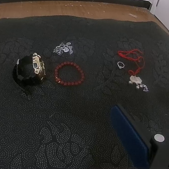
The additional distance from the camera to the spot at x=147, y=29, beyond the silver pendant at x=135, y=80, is 0.17 meters.
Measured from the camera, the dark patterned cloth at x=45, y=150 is 0.23 meters away.
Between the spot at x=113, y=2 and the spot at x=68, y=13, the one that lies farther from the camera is the spot at x=113, y=2.
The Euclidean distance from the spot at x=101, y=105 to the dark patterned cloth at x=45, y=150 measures 0.13 meters.
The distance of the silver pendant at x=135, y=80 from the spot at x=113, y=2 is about 1.55 meters.
